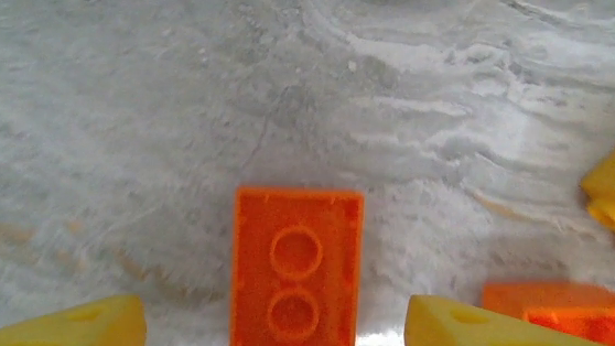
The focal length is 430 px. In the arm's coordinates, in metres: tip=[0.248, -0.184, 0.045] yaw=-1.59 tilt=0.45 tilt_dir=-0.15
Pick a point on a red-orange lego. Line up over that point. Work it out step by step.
Red-orange lego: at (297, 236)
Going straight down, the gripper lands at: (270, 294)
Error right in the image ≈ 0.007 m
Error up in the image ≈ 0.015 m
Image right, in the arm's axes = (cos(yaw), sin(yaw)) = (cos(-1.59), sin(-1.59)) = (-0.019, -1.000)
Image up, in the arm's axes = (-sin(yaw), cos(yaw)) = (1.000, -0.019)
Move = error right × image right + error up × image up = 0.007 × (-0.019, -1.000) + 0.015 × (1.000, -0.019) = (0.015, -0.007) m
Goal = tip + move = (0.248, -0.184) + (0.015, -0.007) = (0.263, -0.191) m
Distance to move = √(0.015² + (-0.007)²) = 0.017 m
Already lined up (within 0.02 m)? 0.017 < 0.02, so yes
